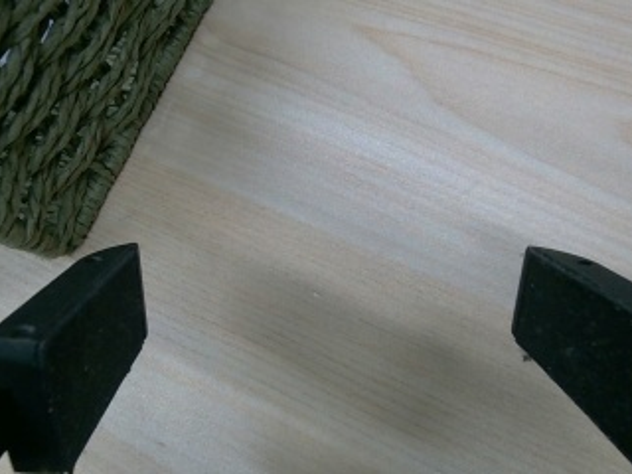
**i need the depth for the basket located at (x=0, y=119)**
Looks like 0.091 m.

**Please identify which of the spot at pixel (x=441, y=275) and the spot at pixel (x=530, y=297) is nearest the camera.**
Pretty sure it's the spot at pixel (x=530, y=297).

**What's the camera's distance to the spot at pixel (x=546, y=447)?**
Estimated at 0.117 m.

